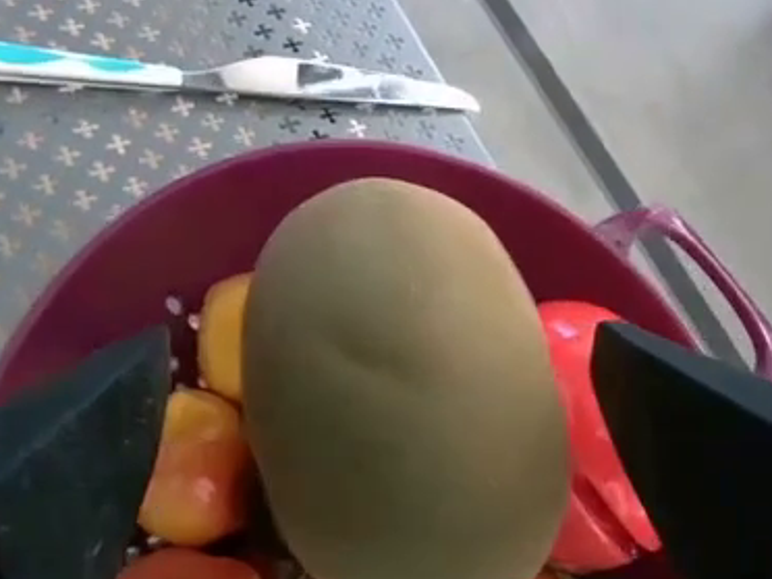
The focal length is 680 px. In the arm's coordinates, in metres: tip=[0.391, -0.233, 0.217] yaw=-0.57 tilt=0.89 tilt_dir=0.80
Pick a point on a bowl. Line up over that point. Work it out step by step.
Bowl: pixel (156, 243)
Where the gripper would land: (398, 360)
Offset right in the picture ≈ -0.041 m
Offset up in the picture ≈ 0.028 m
Picture right, in the arm's axes = (cos(yaw), sin(yaw)) = (cos(-0.57), sin(-0.57)) = (0.842, -0.540)
Picture up, in the arm's axes = (-sin(yaw), cos(yaw)) = (0.540, 0.842)
Move = offset right × picture right + offset up × picture up = -0.041 × (0.842, -0.540) + 0.028 × (0.540, 0.842) = (-0.019, 0.046) m
Target = tip + move = (0.391, -0.233) + (-0.019, 0.046) = (0.372, -0.187) m
Distance to move = √((-0.019)² + 0.046²) = 0.050 m
Lined up before the move (within 0.02 m)? 0.050 ≥ 0.02, so no
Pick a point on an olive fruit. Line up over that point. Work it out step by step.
Olive fruit: pixel (391, 382)
Where the gripper would land: (398, 360)
Offset right in the picture ≈ -0.006 m
Offset up in the picture ≈ -0.009 m
Picture right, in the arm's axes = (cos(yaw), sin(yaw)) = (cos(-0.57), sin(-0.57)) = (0.842, -0.540)
Picture up, in the arm's axes = (-sin(yaw), cos(yaw)) = (0.540, 0.842)
Move = offset right × picture right + offset up × picture up = -0.006 × (0.842, -0.540) + (-0.009) × (0.540, 0.842) = (-0.010, -0.004) m
Target = tip + move = (0.391, -0.233) + (-0.010, -0.004) = (0.381, -0.237) m
Distance to move = √((-0.010)² + (-0.004)²) = 0.011 m
Lined up before the move (within 0.02 m)? 0.011 < 0.02, so yes
